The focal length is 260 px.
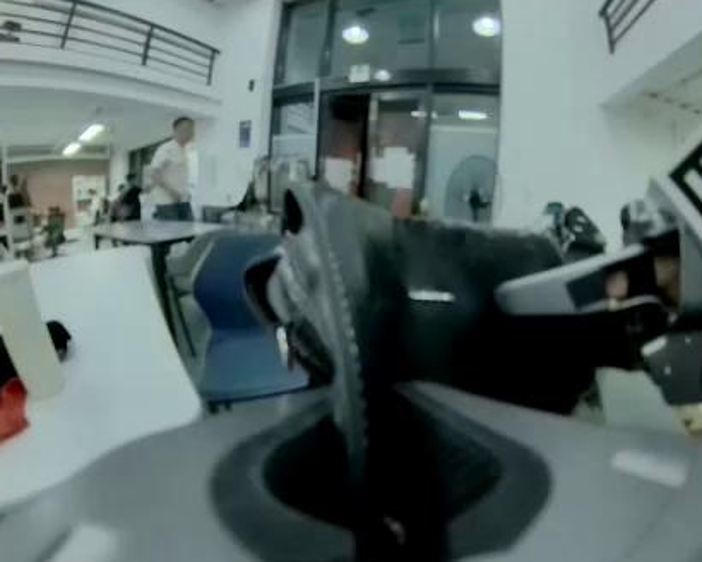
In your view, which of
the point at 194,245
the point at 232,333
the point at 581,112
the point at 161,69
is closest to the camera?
the point at 232,333

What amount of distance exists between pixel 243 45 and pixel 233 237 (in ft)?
15.419

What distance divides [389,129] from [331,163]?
3.393 ft

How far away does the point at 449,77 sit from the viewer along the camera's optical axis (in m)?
2.610

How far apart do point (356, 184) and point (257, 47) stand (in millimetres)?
2947

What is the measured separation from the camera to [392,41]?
2.741 metres

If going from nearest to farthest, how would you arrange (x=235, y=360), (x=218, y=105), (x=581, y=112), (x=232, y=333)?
(x=235, y=360)
(x=232, y=333)
(x=581, y=112)
(x=218, y=105)

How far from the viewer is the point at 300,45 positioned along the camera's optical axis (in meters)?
3.267

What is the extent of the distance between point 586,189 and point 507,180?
37.21 inches

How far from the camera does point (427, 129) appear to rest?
9.594ft

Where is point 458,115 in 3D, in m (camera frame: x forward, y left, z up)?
(2.786, -1.369, 2.142)

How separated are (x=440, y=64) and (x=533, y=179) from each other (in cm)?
195.3

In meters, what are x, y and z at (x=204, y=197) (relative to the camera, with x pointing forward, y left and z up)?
(4.090, 2.577, 1.406)

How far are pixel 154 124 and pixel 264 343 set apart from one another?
5933 millimetres

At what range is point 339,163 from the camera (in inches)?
145.97

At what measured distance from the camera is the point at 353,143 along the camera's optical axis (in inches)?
141.34

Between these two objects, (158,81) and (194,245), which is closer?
(194,245)

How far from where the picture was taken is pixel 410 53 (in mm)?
2709

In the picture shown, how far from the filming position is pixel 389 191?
3.357 meters

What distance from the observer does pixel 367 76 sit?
115.83 inches

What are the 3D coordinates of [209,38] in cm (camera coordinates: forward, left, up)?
(327.9, 270.2, 433.1)

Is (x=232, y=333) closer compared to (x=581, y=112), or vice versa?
(x=232, y=333)
